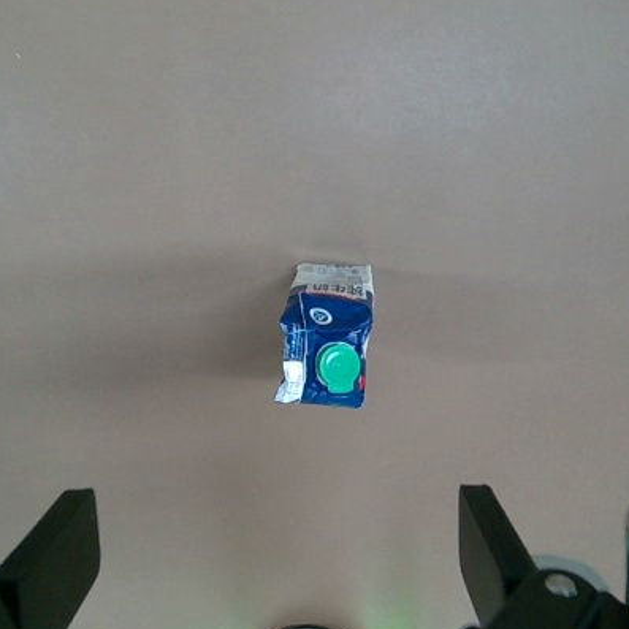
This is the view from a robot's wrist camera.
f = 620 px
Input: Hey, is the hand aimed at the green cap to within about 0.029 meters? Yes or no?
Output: No
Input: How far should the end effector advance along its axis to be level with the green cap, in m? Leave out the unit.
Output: 0.281
